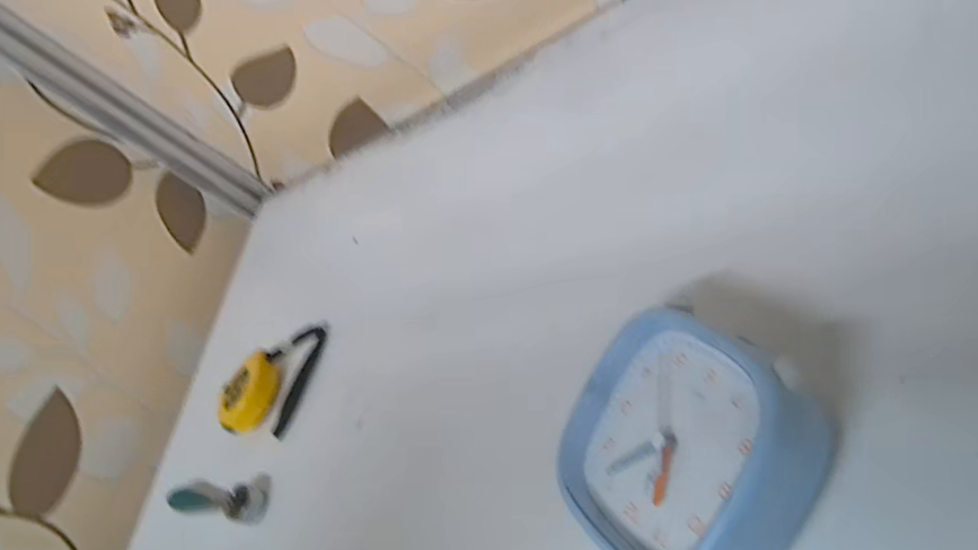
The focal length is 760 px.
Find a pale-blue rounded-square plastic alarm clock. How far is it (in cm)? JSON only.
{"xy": [697, 446], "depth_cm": 28.3}
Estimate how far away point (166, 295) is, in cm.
83.0
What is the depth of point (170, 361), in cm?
82.0
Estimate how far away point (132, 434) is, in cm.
78.0
